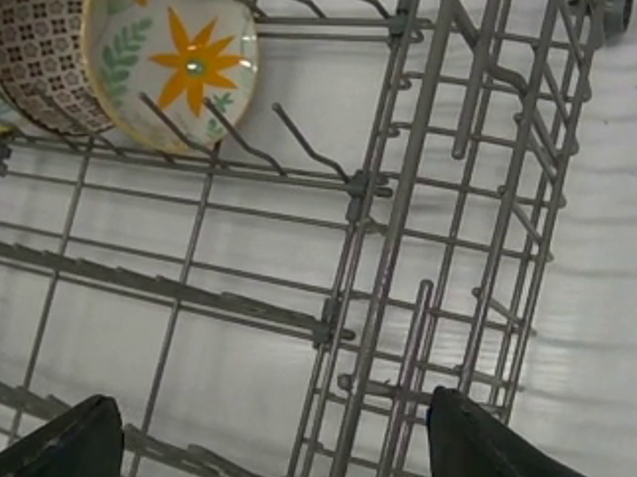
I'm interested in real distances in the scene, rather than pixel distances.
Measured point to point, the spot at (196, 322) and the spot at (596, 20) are 29.1 cm apart.
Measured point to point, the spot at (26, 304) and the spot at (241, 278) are 18.0 cm apart.
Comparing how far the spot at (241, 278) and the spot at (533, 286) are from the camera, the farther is the spot at (241, 278).
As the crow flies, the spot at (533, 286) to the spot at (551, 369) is 4.6 cm.
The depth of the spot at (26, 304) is 56.5 cm.
